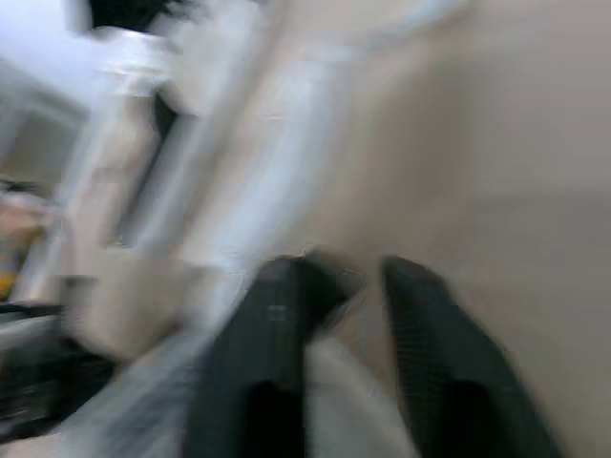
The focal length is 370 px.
(1) what is distance of the spot at column 263, row 316 to the camera
[centimeters] Leave out the unit.
Solution: 6.6
(2) What's the depth of the spot at column 237, row 82 in this frame? [centimeters] Leave out the unit.
Solution: 28.5
(3) Judging by depth only, is the spot at column 418, row 300 nearer to the viewer than the spot at column 328, row 305? Yes or no?
Solution: yes
(4) Tell me the distance from the camera to the spot at column 450, row 294. [centimeters] Leave out the unit.
Solution: 7.6
(5) The spot at column 223, row 332 — depth? [centimeters] Leave out the unit.
Solution: 6.5
(6) How far are the spot at column 418, row 300 and the spot at column 237, row 82 from each other? [centimeters] Leave out the unit.
Solution: 25.9
